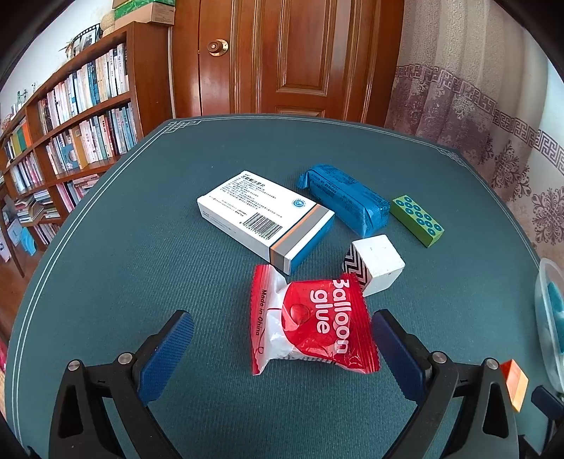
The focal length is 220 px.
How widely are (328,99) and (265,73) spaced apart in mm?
253

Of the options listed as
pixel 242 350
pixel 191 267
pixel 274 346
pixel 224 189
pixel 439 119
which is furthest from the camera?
pixel 439 119

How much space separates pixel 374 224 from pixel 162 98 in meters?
0.850

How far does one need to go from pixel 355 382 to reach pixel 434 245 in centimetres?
15.9

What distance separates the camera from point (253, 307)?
0.375ft

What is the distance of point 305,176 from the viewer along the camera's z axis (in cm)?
21.0

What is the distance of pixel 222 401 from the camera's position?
97mm

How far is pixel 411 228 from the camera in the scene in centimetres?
19.0

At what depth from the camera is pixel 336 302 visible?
116mm

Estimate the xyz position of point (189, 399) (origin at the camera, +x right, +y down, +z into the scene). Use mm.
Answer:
(-54, 87, 94)

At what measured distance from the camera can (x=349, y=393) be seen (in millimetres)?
103

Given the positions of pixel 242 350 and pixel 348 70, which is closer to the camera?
pixel 242 350

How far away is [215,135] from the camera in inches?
12.63

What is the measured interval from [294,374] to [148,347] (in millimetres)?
81

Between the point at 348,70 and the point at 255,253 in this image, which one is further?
the point at 348,70

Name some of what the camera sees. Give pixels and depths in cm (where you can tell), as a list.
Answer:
- blue wrapped pack (347, 203): 18.2 cm
- bookshelf (67, 131)
- white cube (377, 263): 12.9 cm
- white medicine box (264, 221): 16.1 cm
- green studded block (416, 221): 18.2 cm
- wooden door (289, 57)

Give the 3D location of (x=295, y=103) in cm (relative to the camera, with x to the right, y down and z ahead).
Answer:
(4.6, -53.7, 68.1)

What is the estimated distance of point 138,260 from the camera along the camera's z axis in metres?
0.154
